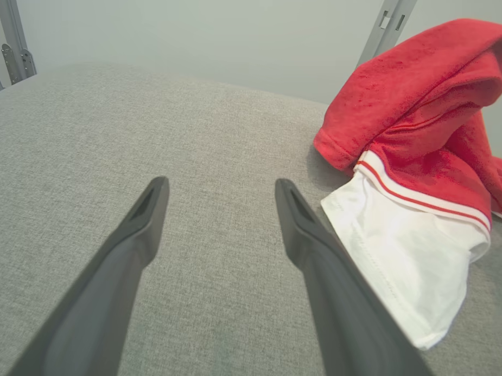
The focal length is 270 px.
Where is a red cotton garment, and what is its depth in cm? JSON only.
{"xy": [402, 115], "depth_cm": 21.5}
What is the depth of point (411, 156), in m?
0.23
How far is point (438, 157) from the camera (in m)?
0.24
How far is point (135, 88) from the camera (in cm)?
38.6
